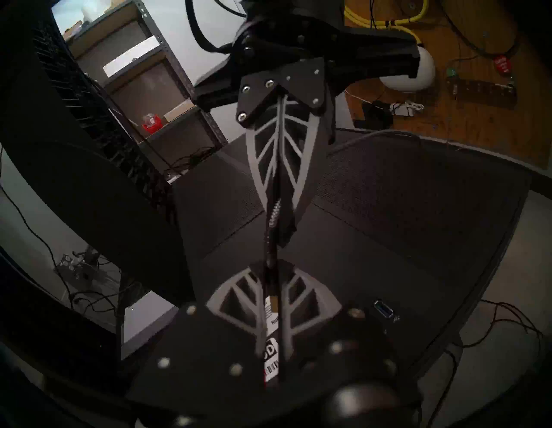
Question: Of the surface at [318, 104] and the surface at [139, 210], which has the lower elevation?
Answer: The surface at [139, 210]

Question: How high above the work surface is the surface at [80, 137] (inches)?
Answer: Approximately 8.2 inches

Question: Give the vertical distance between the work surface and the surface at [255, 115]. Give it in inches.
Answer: Approximately 5.3 inches

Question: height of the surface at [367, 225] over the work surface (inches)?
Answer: Approximately 0.0 inches

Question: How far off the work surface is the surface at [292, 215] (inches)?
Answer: Approximately 3.7 inches

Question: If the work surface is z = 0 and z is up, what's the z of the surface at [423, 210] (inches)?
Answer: Approximately 0.0 inches

